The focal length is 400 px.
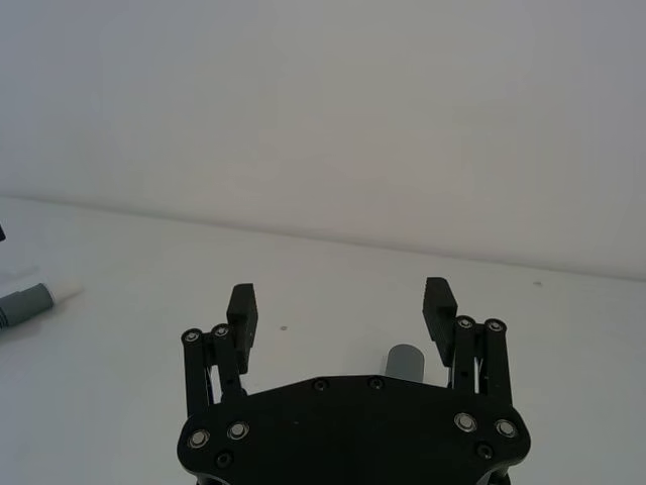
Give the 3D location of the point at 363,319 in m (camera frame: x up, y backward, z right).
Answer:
(-0.075, -0.386, 0.038)

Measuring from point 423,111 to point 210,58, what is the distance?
0.225 meters

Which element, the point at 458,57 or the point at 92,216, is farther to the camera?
the point at 92,216

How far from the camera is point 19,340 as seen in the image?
33.2cm

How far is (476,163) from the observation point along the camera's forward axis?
40.5 centimetres

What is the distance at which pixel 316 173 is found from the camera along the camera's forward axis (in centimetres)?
45.3

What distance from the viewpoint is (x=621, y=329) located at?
0.373 meters

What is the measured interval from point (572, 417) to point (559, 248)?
0.202 m

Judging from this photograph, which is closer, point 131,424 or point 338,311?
point 131,424

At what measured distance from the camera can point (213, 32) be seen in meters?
0.394

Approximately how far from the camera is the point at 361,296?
0.414 meters

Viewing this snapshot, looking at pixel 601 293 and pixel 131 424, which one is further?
pixel 601 293

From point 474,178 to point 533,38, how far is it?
135mm

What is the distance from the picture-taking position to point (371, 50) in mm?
368

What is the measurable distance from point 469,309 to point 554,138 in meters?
0.183

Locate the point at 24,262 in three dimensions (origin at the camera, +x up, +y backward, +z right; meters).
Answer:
(-0.022, -0.432, -0.330)

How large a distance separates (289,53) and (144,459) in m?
0.362

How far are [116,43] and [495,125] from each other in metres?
0.404

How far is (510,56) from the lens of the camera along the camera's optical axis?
0.346 metres

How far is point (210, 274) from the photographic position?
0.428 meters

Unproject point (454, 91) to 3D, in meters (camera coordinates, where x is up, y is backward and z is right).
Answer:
(0.142, -0.372, 0.122)
